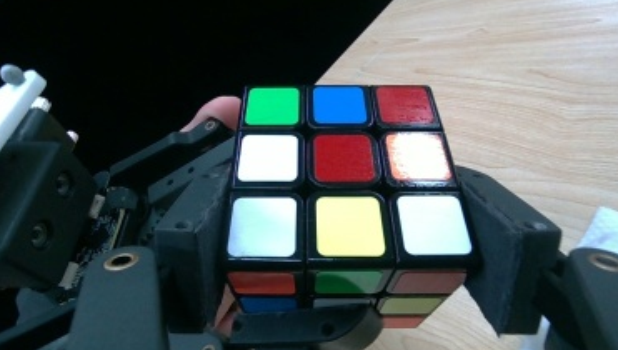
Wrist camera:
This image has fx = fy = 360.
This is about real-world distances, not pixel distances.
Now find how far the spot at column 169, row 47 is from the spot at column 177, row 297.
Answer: 99.6 centimetres
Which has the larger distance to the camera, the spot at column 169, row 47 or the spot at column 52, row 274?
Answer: the spot at column 169, row 47
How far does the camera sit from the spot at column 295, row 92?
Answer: 9.5 centimetres
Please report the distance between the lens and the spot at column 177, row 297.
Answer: 6.5 centimetres
